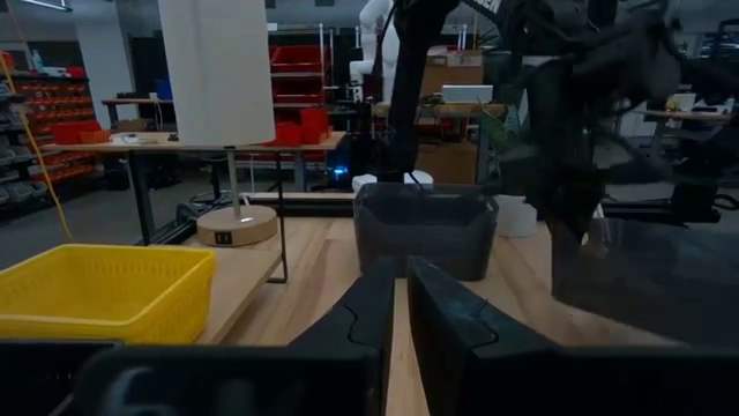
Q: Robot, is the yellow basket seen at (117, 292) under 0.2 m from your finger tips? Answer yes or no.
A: No
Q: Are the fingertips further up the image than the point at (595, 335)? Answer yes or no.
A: Yes
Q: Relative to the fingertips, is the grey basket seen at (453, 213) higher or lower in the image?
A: Higher
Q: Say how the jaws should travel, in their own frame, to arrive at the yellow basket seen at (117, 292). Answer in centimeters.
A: 25.1 cm to the left; 13.6 cm down; 20.4 cm forward
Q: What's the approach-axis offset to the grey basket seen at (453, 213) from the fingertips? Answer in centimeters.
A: 36.7 cm
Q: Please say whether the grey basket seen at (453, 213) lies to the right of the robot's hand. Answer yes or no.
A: Yes
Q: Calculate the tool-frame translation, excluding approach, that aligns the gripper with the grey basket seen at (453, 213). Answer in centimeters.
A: 9.5 cm to the right; 11.5 cm down
